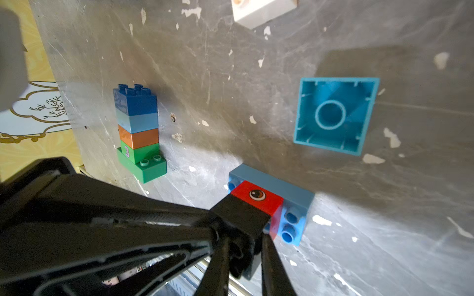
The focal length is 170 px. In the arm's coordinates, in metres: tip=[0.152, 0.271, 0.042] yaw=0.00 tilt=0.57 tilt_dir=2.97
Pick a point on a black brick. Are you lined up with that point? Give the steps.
Black brick: at (241, 218)
Going straight down, the gripper lands at: (243, 243)
Error right in the image ≈ -0.001 m
Error up in the image ≈ 0.017 m
Image right, in the arm's axes = (cos(yaw), sin(yaw)) = (cos(0.00), sin(0.00)) = (1.000, 0.000)
Image up, in the arm's axes = (-sin(yaw), cos(yaw)) = (0.000, 1.000)
Move = error right × image right + error up × image up = -0.001 × (1.000, 0.000) + 0.017 × (0.000, 1.000) = (-0.001, 0.017) m
Goal = tip + move = (0.152, 0.271) + (-0.001, 0.017) = (0.151, 0.288) m
Distance to move = √((-0.001)² + 0.017²) = 0.017 m
Lined up (within 0.02 m)? 0.017 < 0.02, so yes
